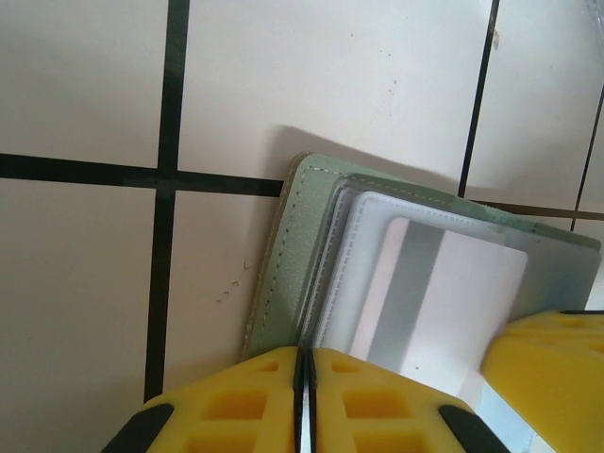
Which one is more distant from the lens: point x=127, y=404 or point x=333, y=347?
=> Point x=333, y=347 lies farther out.
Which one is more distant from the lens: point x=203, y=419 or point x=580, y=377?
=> Point x=580, y=377 lies farther out.
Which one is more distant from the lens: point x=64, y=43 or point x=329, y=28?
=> Point x=329, y=28 lies farther out.
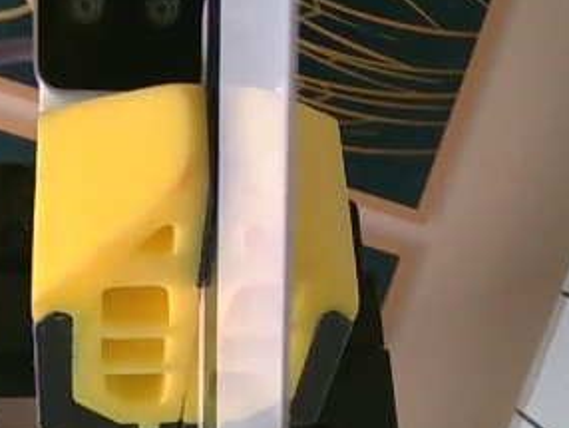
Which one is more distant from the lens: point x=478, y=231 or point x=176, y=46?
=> Point x=478, y=231 lies farther out.
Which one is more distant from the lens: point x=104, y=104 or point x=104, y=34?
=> Point x=104, y=34 lies farther out.
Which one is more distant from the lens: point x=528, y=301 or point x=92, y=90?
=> Point x=528, y=301 lies farther out.
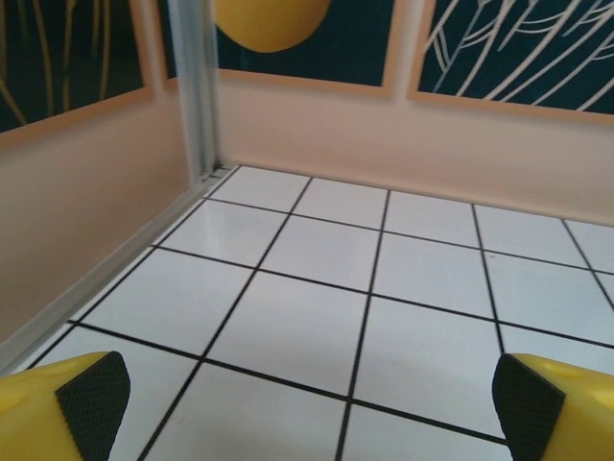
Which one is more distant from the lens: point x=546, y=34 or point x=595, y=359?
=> Point x=546, y=34 lies farther out.
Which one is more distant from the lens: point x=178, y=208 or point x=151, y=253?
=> Point x=178, y=208 lies farther out.
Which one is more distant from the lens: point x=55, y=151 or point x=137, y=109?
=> Point x=137, y=109 lies farther out.
